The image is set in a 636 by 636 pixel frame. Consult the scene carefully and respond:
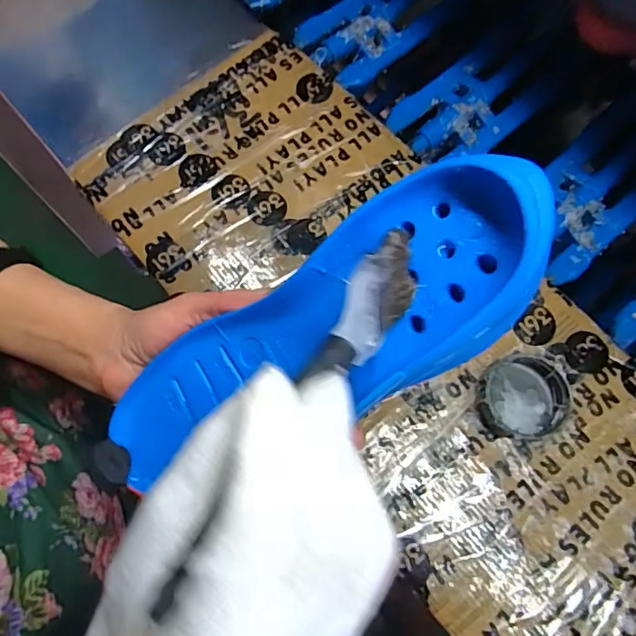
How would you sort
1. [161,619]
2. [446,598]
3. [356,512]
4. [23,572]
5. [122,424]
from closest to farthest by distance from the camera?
1. [161,619]
2. [356,512]
3. [122,424]
4. [23,572]
5. [446,598]

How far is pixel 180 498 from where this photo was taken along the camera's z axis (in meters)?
0.18

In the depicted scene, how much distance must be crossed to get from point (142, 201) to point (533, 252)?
344 mm

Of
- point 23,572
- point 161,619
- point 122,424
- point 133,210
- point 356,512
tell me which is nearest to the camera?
point 161,619

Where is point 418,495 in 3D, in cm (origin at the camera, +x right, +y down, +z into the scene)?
(7.1, 12.9, 38.2)

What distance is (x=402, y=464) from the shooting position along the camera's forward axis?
0.39 meters

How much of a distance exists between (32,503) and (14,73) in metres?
0.65

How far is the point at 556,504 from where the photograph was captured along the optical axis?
386 mm

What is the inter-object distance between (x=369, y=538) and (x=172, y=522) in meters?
0.07

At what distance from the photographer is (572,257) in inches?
19.08

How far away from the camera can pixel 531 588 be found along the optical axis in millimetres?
368

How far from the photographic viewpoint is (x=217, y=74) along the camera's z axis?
481 mm

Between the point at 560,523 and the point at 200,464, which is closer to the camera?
the point at 200,464

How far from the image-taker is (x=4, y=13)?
1.759ft

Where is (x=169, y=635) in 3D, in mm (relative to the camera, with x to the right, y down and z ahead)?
(-45, 95, 153)

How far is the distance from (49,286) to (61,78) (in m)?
0.56

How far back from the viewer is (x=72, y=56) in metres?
0.68

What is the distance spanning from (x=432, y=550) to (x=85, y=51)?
713 mm

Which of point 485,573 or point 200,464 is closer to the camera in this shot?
point 200,464

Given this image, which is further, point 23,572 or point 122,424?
point 23,572

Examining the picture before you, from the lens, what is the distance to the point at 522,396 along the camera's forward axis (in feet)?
1.33

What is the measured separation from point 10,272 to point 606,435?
43.7 cm

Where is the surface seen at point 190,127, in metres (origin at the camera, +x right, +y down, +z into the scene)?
(-0.119, -0.174, 0.464)
